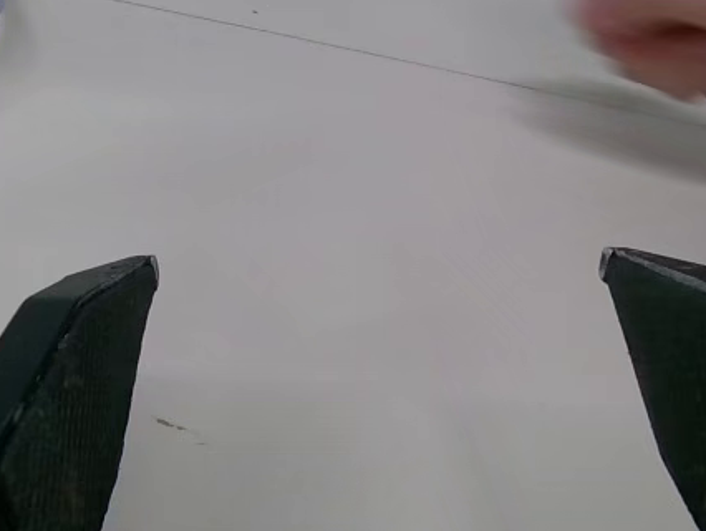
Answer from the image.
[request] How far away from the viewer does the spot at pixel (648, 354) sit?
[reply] 0.093 m
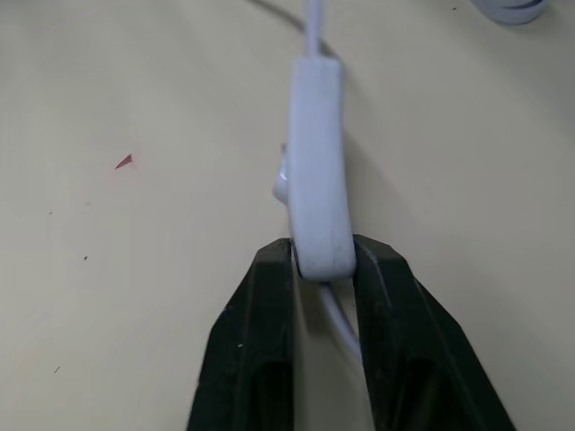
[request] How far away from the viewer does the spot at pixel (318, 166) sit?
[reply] 0.087 m
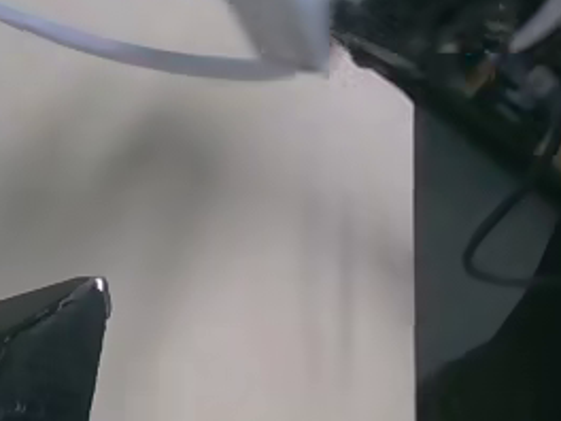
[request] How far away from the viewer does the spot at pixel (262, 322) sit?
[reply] 0.305 m
